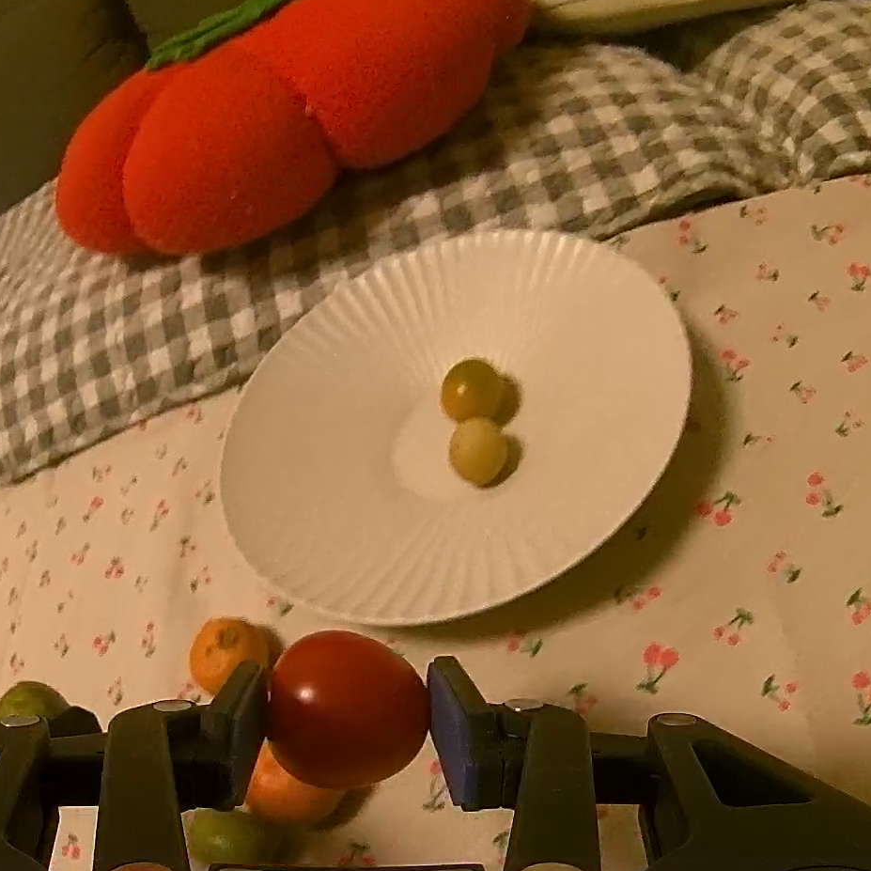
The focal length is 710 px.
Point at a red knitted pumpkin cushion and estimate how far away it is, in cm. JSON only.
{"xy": [219, 143], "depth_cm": 33.7}
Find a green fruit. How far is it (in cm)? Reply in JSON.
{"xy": [241, 838], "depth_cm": 23.4}
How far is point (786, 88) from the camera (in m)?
0.309
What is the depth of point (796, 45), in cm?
30.9
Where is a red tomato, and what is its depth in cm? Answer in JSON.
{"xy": [349, 711], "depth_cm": 12.4}
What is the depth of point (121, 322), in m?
0.437
